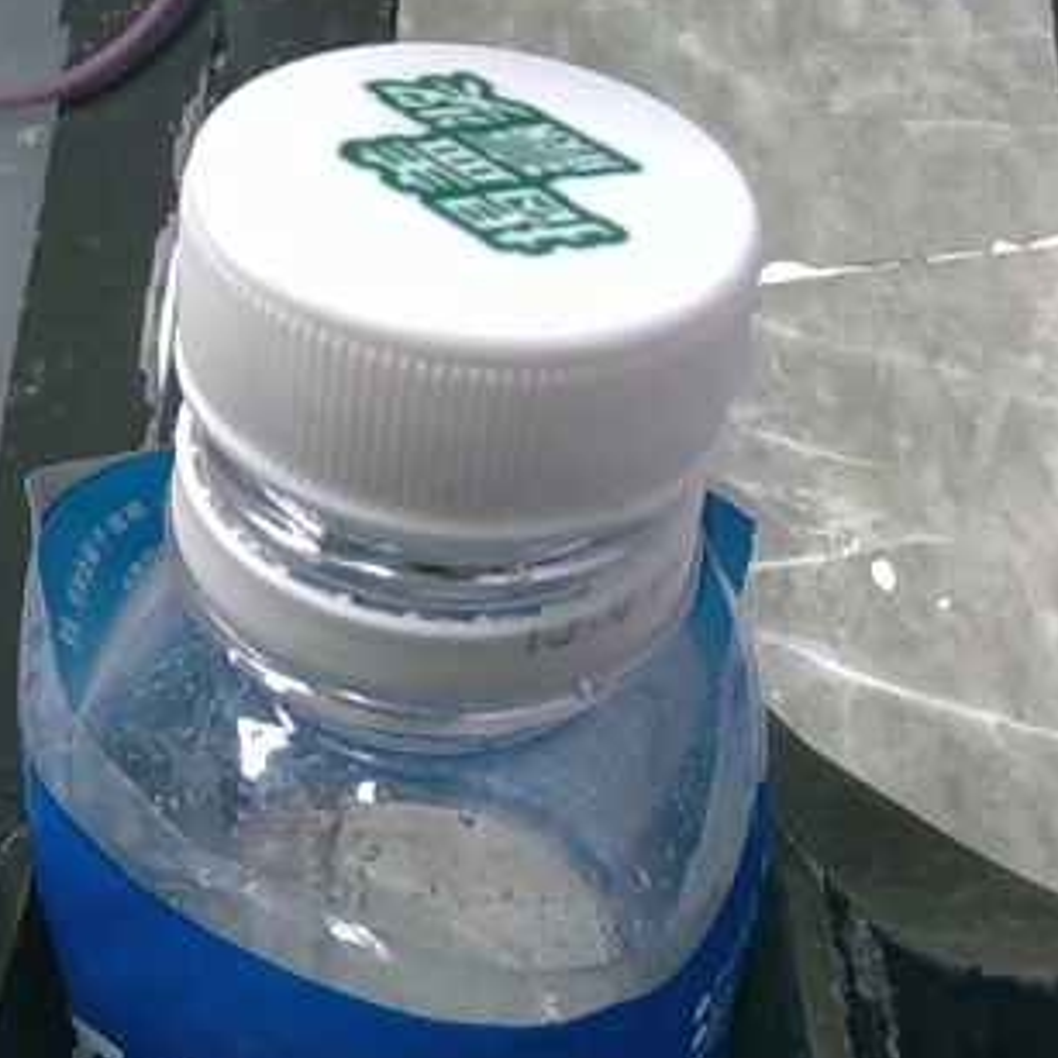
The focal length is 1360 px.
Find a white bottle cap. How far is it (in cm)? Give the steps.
Pixel: (470, 263)
Edges: (177, 298), (753, 298)
Size in pixels = 753 - 177 = 576 px
True size ≈ 2.7 cm
Distance = focal length · true size / size in pixels = 1360 · 2.7 / 576 = 6.4 cm
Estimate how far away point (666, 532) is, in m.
0.07
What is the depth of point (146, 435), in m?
0.40
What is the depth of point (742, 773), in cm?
8.9
